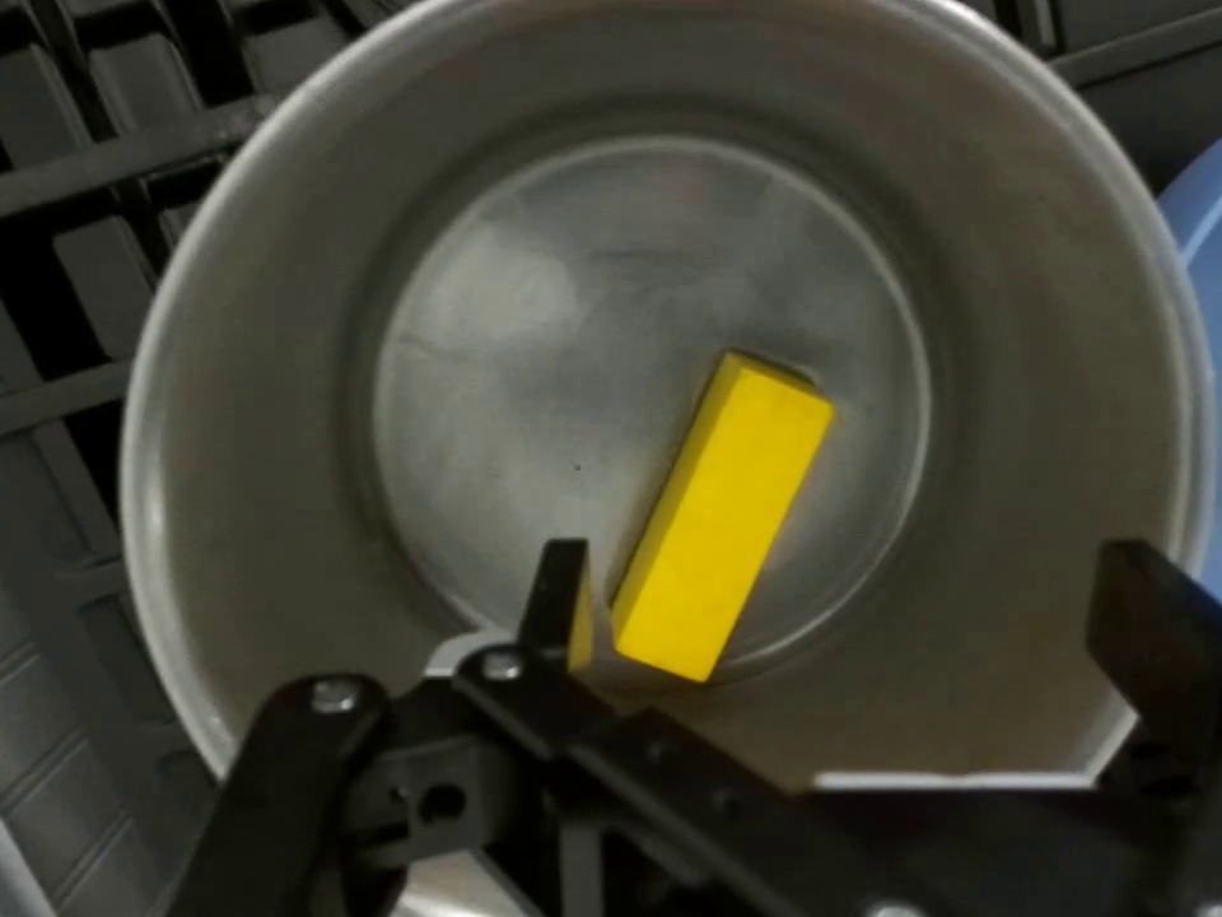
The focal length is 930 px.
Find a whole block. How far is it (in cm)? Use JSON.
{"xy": [727, 516], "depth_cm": 23.3}
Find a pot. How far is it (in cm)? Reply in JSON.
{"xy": [255, 345], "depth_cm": 17.9}
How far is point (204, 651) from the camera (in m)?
0.169
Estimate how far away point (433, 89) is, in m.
0.163
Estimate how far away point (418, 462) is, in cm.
25.1
